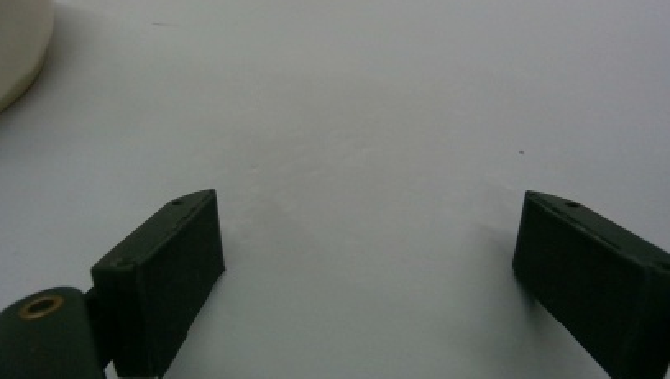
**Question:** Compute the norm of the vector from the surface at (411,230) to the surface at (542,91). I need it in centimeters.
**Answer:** distance from the surface at (411,230) to the surface at (542,91) is roughly 7.9 cm

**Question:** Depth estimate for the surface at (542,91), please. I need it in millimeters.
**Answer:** In camera coordinates, the surface at (542,91) has a depth of 135 mm.

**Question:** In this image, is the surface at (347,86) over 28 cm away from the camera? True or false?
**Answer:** False

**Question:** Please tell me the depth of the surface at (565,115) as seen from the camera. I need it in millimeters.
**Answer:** From the lens, the surface at (565,115) is about 129 mm away.

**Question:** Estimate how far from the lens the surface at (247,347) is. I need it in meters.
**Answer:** The surface at (247,347) has a depth from the camera of 0.093 m.

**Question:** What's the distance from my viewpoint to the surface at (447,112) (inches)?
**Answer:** Relative to the camera, the surface at (447,112) sits at a depth of 5.1 in.

